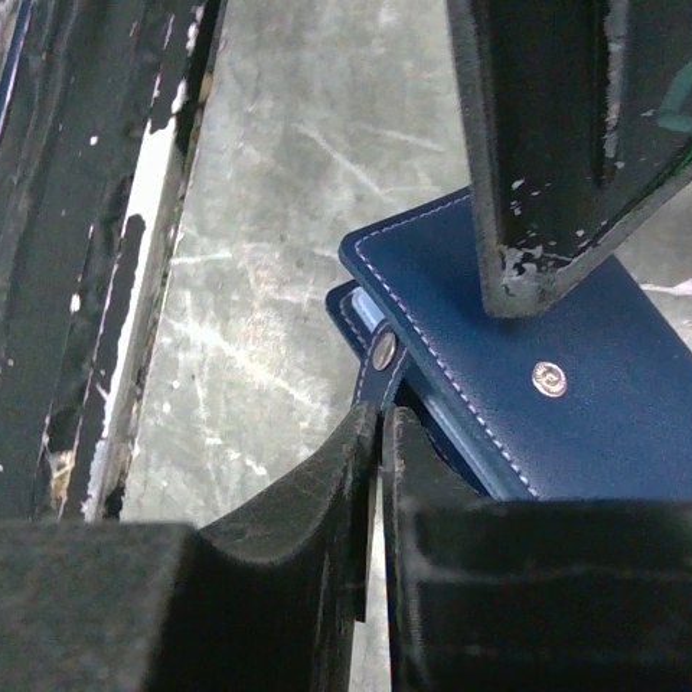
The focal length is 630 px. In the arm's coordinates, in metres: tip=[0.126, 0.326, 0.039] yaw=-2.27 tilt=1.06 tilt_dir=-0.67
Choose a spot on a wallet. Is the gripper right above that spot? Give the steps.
Wallet: pixel (567, 400)
Going straight down, the gripper lands at: (392, 429)
Offset right in the picture ≈ 0.043 m
Offset up in the picture ≈ 0.005 m
Picture right, in the arm's axes = (cos(yaw), sin(yaw)) = (cos(-2.27), sin(-2.27)) = (-0.644, -0.765)
Picture up, in the arm's axes = (-sin(yaw), cos(yaw)) = (0.765, -0.644)
Move = offset right × picture right + offset up × picture up = 0.043 × (-0.644, -0.765) + 0.005 × (0.765, -0.644) = (-0.024, -0.036) m
Goal = tip + move = (0.126, 0.326) + (-0.024, -0.036) = (0.102, 0.290) m
Length of the move = √((-0.024)² + (-0.036)²) = 0.043 m
Lined up (within 0.02 m)? 0.043 ≥ 0.02, so no
